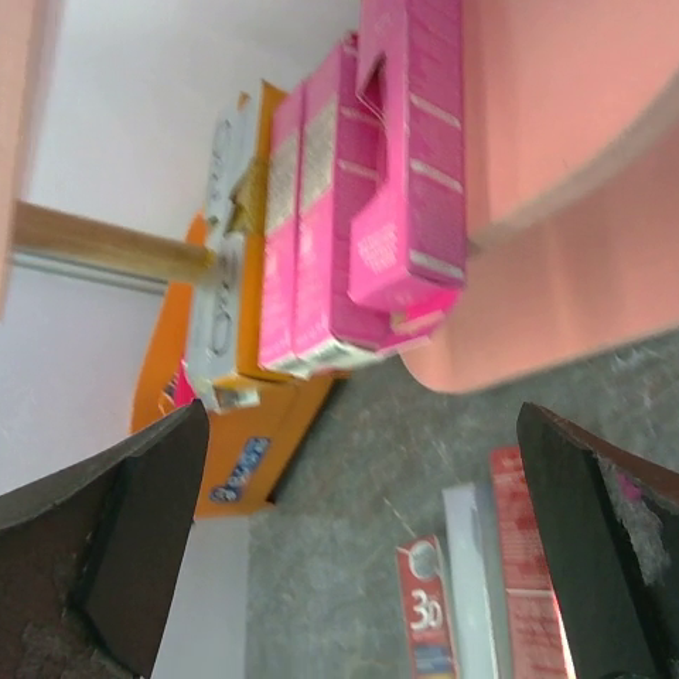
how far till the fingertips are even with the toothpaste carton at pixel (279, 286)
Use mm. around 126 millimetres
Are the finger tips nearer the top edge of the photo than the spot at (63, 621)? yes
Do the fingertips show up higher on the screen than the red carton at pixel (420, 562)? yes
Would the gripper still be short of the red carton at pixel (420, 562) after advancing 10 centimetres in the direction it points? no
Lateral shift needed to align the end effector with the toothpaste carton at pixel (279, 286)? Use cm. 4.4 centimetres left
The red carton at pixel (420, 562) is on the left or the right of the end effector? right
